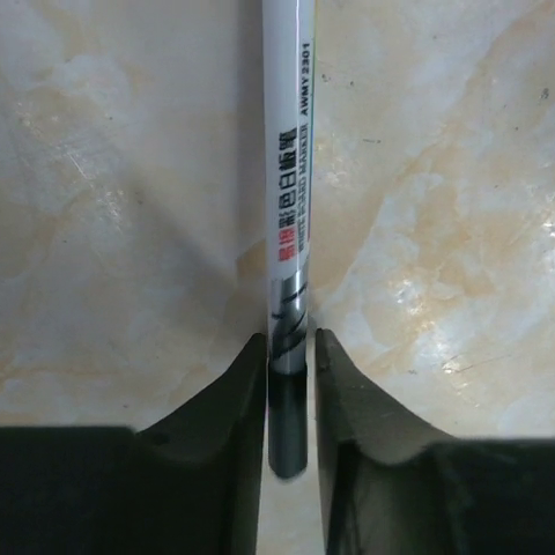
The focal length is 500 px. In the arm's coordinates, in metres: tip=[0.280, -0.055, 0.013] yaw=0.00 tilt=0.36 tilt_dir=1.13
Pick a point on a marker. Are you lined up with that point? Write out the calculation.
Marker: at (281, 145)
Going straight down, the gripper lands at: (291, 342)
Error right in the picture ≈ -0.003 m
Error up in the picture ≈ 0.062 m
Picture right, in the arm's axes = (cos(yaw), sin(yaw)) = (cos(0.00), sin(0.00)) = (1.000, 0.000)
Picture up, in the arm's axes = (-sin(yaw), cos(yaw)) = (0.000, 1.000)
Move = error right × picture right + error up × picture up = -0.003 × (1.000, 0.000) + 0.062 × (0.000, 1.000) = (-0.003, 0.062) m
Goal = tip + move = (0.280, -0.055) + (-0.003, 0.062) = (0.277, 0.007) m
Distance to move = √((-0.003)² + 0.062²) = 0.062 m
Lined up (within 0.02 m)? 0.062 ≥ 0.02, so no
